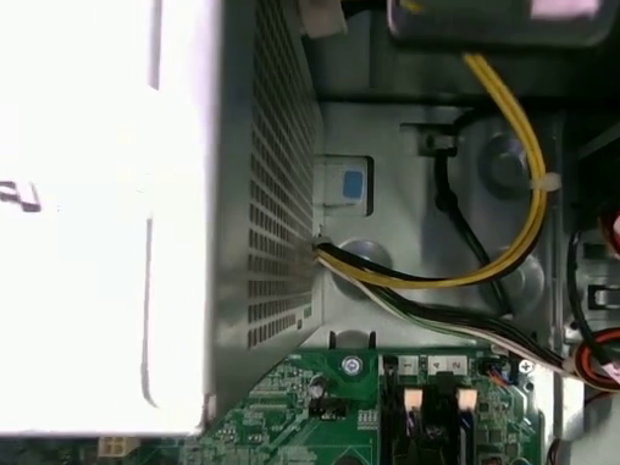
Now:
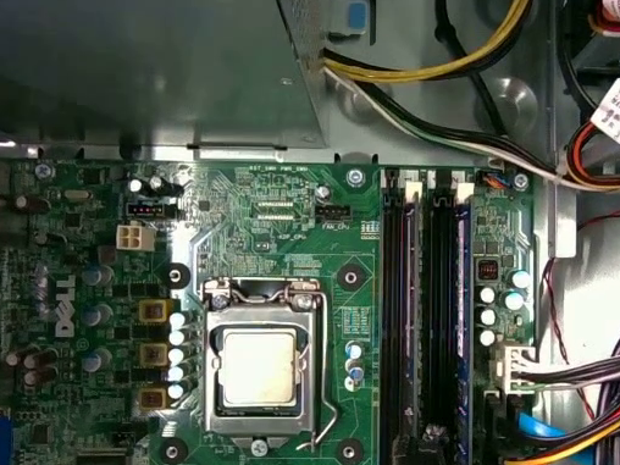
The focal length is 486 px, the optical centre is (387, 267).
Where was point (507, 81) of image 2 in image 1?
hidden
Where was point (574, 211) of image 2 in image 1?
[581, 392]
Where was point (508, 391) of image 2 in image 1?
out of view
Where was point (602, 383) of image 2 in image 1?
out of view
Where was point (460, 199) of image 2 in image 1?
[463, 404]
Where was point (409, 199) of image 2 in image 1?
[408, 405]
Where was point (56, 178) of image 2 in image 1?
hidden
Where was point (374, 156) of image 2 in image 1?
[371, 335]
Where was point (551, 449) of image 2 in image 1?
out of view
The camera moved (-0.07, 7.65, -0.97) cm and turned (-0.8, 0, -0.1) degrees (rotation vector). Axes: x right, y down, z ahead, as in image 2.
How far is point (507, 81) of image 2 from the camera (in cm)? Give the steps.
Same point in image 1: hidden, so can't triangulate
Depth ≈ 22.6 cm
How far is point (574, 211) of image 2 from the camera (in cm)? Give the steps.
Same point in image 1: (581, 392)
Lens distortion: small
Without the rotation = (581, 392) rotated by (0.8, 0, 0.1) degrees = (580, 385)
Shift in y = 385 − 211 = 174 px
Pixels from centre = 385 − 267 = 118 px
Depth = (focal length × move down − pixels from centre × move ahead) / shift = (486 × 7.65 − 118 × (-0.97)) / 174 = (3717.9 − (-114.46)) / 174 = 3832.36 / 174 = 22.0 cm
